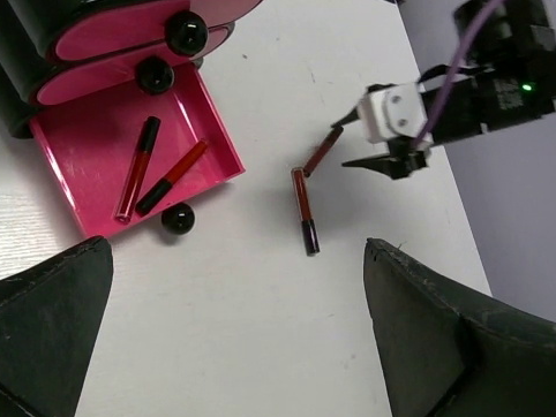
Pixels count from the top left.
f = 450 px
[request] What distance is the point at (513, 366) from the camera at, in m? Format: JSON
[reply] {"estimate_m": 0.066}
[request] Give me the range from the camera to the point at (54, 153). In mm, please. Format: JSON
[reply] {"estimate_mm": 366}
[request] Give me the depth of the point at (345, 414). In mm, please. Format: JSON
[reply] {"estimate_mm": 490}
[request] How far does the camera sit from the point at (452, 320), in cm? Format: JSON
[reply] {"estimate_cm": 8.5}
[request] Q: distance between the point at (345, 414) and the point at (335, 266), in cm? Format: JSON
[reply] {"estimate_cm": 15.9}
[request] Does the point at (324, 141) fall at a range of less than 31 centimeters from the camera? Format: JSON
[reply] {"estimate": false}
